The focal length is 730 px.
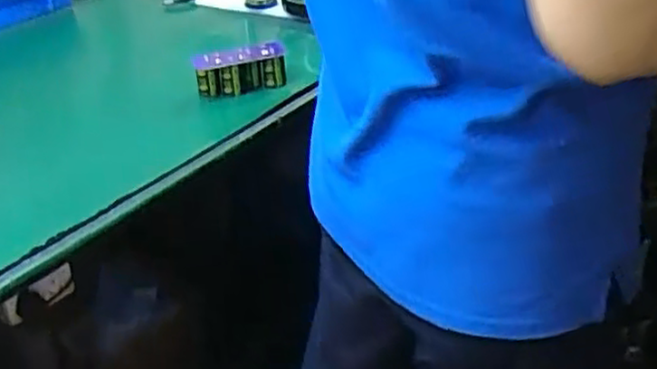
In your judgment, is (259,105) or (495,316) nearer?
(495,316)

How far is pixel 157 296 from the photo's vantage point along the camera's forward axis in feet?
4.75

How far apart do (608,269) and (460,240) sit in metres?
0.12

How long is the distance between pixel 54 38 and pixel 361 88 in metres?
0.95

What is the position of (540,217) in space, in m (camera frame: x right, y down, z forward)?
(0.166, 0.026, 0.574)

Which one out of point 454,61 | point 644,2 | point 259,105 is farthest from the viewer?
point 259,105

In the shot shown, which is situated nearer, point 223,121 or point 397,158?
point 397,158

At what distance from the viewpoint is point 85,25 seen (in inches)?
58.39

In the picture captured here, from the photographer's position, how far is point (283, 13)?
1424 millimetres

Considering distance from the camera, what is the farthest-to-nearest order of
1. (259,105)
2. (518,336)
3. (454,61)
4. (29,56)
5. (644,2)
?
1. (29,56)
2. (259,105)
3. (518,336)
4. (454,61)
5. (644,2)

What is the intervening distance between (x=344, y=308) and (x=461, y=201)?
1.163ft

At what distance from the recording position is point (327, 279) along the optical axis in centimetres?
89.2

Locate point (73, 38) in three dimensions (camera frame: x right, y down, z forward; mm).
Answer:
(-504, -289, 1418)

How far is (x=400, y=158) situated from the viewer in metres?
0.62

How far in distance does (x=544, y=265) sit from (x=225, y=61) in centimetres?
64.4

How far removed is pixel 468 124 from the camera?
0.55 m

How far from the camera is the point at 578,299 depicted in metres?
0.61

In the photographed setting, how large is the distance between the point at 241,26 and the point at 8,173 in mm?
523

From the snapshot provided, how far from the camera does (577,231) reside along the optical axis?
1.901 ft

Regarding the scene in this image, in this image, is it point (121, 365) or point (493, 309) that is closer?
point (493, 309)

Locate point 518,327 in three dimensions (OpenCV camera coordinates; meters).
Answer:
(0.159, 0.120, 0.615)

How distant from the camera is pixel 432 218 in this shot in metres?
0.62

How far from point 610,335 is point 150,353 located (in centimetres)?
87.4
